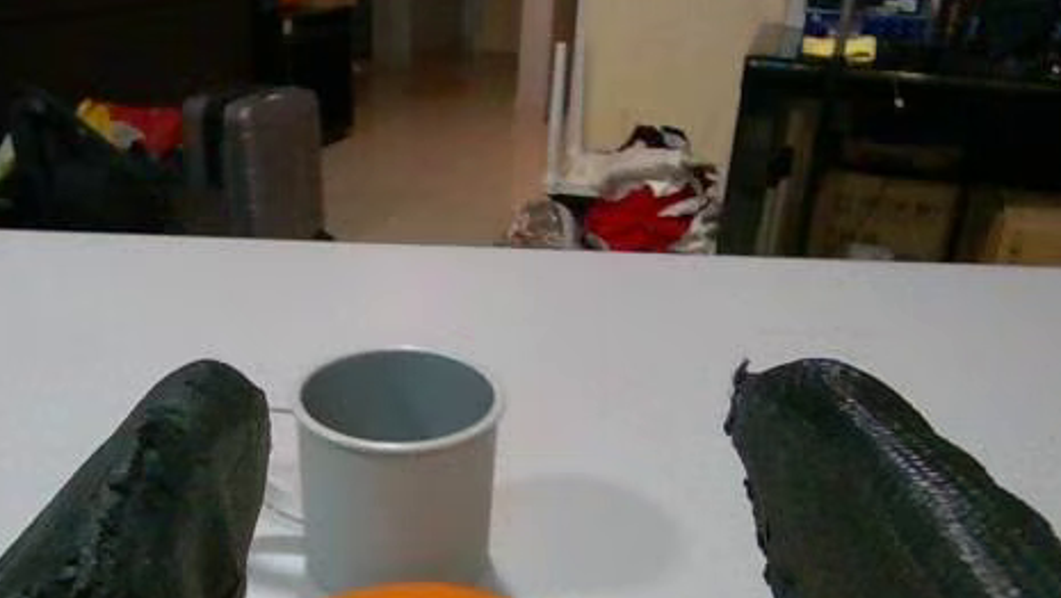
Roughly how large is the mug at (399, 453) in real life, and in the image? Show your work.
Physical span ≈ 9.4 cm
Endpoints: (395, 349), (406, 581)
Apparent span = sqrt((406 - 395)^2 + (581 - 349)^2) = 232 px
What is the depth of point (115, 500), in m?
0.067
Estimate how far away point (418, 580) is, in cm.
35.3
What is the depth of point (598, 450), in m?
0.464
